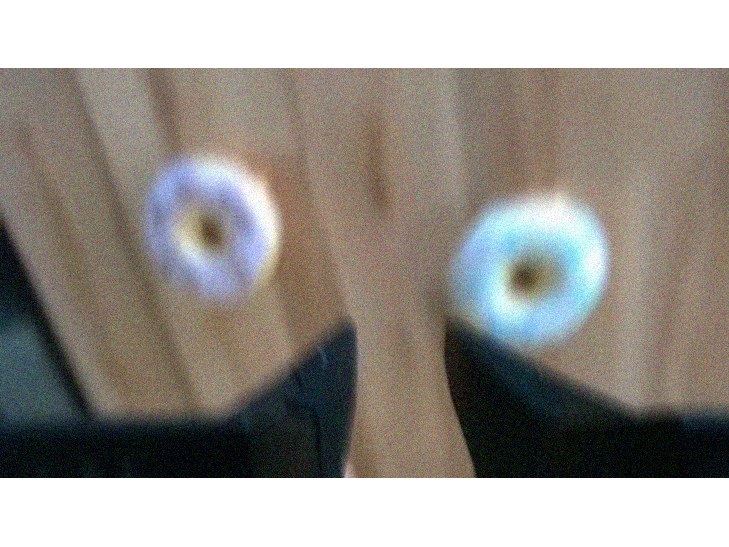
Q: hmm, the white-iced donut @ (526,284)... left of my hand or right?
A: Right
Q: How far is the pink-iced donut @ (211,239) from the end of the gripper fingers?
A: 156 millimeters
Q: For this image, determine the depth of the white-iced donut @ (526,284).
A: 204 millimeters
